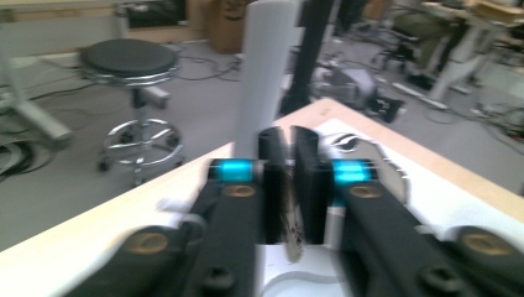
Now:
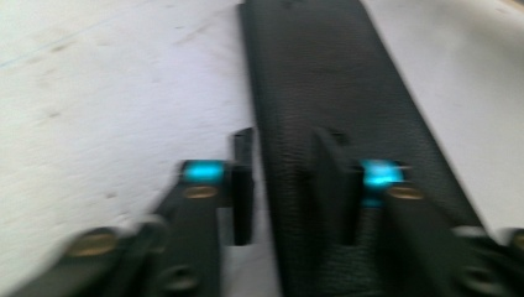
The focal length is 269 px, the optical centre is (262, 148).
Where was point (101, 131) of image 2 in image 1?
out of view
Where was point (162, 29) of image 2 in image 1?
out of view
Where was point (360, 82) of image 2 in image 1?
out of view
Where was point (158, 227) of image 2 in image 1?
on the gripper
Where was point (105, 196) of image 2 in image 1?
out of view
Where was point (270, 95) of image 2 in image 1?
out of view
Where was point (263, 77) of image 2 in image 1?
out of view
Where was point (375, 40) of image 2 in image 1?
out of view
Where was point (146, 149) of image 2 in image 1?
out of view
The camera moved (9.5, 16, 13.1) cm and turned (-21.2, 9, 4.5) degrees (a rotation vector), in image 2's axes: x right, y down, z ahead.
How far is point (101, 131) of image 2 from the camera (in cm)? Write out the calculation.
Same point in image 1: out of view, so can't triangulate
Estimated depth ≈ 11.5 cm
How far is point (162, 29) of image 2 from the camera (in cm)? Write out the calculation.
Same point in image 1: out of view, so can't triangulate
Estimated depth ≈ 15.8 cm
